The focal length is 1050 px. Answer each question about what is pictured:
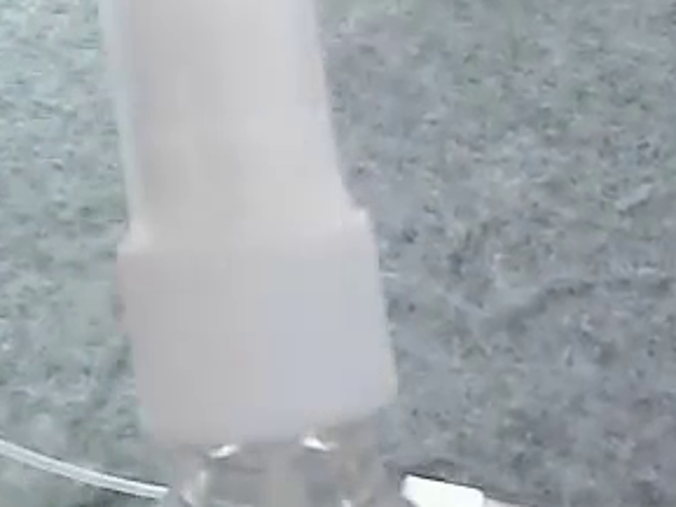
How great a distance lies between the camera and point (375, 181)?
1.076 feet

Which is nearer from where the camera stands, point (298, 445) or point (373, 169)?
point (298, 445)

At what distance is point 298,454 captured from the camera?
113 millimetres

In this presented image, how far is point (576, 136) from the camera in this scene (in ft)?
1.142

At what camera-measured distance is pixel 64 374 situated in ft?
0.898

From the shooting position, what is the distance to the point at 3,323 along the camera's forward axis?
28.4 cm

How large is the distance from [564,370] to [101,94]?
0.172 metres

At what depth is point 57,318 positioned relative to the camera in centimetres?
28.6

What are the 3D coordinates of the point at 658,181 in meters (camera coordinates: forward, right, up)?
(0.337, 0.101, 0.022)

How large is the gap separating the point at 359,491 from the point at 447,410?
16.2 centimetres

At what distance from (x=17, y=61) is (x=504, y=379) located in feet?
0.635

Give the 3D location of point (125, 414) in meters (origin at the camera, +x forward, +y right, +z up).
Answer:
(0.267, -0.055, -0.041)

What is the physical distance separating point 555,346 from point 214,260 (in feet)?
0.645

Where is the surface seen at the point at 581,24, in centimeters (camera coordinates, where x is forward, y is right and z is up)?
(38.7, 8.6, 8.0)

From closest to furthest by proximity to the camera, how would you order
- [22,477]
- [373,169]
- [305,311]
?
[305,311] < [22,477] < [373,169]

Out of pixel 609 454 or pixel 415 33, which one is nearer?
pixel 609 454

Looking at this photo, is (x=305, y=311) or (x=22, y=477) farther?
(x=22, y=477)

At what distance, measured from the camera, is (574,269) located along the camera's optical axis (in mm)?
310

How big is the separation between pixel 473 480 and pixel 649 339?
2.78 inches

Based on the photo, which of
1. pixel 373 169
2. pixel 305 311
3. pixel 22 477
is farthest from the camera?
pixel 373 169

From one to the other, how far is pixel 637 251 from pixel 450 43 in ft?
0.346

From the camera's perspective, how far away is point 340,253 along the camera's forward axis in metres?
0.112

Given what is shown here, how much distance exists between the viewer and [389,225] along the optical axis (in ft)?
1.038
